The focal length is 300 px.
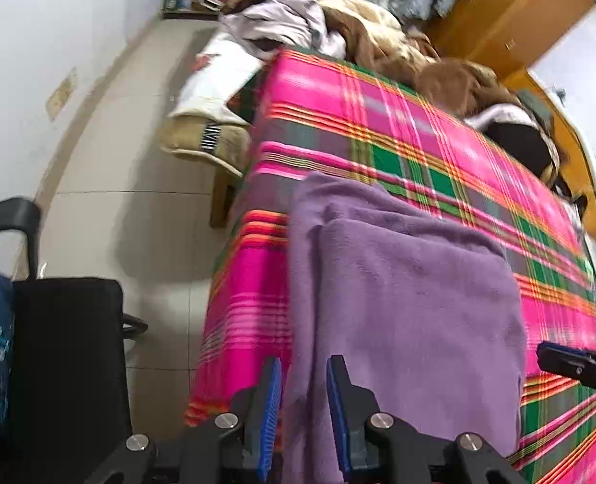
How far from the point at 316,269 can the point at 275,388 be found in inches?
2.80

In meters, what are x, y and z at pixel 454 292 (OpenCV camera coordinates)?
(0.099, 0.029, 0.165)

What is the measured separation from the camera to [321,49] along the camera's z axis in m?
0.747

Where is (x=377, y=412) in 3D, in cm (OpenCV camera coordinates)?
(2.4, 5.0, 7.4)

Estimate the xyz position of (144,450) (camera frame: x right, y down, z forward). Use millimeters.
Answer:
(-42, 53, 55)

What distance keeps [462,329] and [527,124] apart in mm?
1172

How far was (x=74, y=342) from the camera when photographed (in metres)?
0.347

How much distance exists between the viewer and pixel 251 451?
6.2 cm

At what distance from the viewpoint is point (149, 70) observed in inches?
49.97

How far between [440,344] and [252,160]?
20.6cm

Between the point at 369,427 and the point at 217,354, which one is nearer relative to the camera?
the point at 369,427

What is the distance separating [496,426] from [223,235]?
0.917 metres

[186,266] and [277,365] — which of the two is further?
[186,266]

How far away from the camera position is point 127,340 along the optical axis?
0.715m

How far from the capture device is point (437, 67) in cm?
94.1

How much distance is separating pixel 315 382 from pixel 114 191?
1.059 metres

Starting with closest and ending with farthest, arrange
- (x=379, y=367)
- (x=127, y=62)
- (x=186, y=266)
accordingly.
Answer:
1. (x=379, y=367)
2. (x=186, y=266)
3. (x=127, y=62)

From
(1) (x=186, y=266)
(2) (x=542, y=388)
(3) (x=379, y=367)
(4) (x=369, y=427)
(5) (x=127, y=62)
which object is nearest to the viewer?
(4) (x=369, y=427)

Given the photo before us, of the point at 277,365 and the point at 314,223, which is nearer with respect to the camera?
the point at 277,365

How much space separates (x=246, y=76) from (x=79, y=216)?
723mm

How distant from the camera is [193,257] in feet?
2.932

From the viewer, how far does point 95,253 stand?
0.792m

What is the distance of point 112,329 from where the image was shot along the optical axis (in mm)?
387
